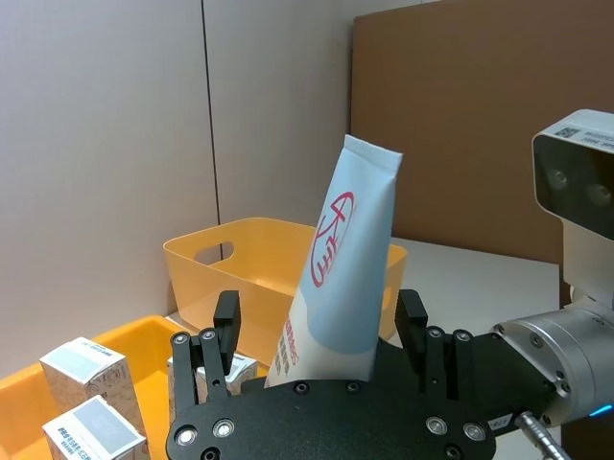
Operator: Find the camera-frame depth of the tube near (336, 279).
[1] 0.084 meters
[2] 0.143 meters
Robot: [2]
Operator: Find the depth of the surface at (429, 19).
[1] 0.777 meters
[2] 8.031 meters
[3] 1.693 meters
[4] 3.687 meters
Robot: [1]
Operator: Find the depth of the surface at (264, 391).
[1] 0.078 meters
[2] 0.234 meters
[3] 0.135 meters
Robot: [3]
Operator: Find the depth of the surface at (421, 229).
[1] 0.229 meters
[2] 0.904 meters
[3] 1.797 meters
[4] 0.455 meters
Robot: [2]
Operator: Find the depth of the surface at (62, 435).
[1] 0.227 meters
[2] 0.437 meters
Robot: [1]
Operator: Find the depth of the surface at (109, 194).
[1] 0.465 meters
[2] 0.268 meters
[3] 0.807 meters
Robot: [1]
